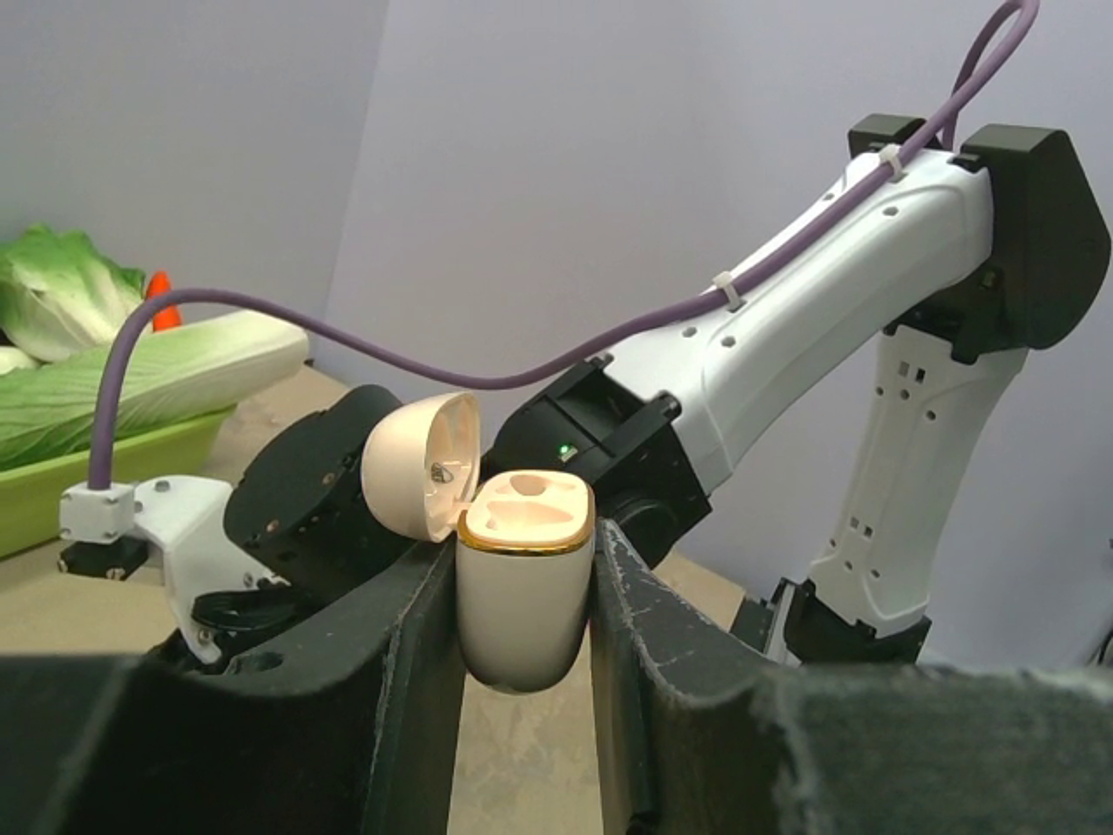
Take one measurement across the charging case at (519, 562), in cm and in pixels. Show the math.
True span: about 4.9 cm
Endpoints: (420, 403), (576, 654)
Span in pixels = sqrt((576 - 420)^2 + (654 - 403)^2) = 296 px
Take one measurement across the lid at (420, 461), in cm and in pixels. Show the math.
True span: about 2.3 cm
Endpoints: (420, 400), (420, 538)
Span in pixels = 538 - 400 = 138 px
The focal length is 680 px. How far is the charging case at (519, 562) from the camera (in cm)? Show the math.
Depth = focal length * true span / span in pixels = 680 * 4.9 / 296 = 11.3 cm
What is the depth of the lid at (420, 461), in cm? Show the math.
Depth = focal length * true span / span in pixels = 680 * 2.3 / 138 = 11.3 cm
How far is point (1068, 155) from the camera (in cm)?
28.4
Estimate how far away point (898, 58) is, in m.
0.652
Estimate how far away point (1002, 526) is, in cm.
68.7
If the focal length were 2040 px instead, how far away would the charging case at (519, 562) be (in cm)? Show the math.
Depth = focal length * true span / span in pixels = 2040 * 4.9 / 296 = 33.8 cm
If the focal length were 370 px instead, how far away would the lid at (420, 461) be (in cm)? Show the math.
Depth = focal length * true span / span in pixels = 370 * 2.3 / 138 = 6.2 cm
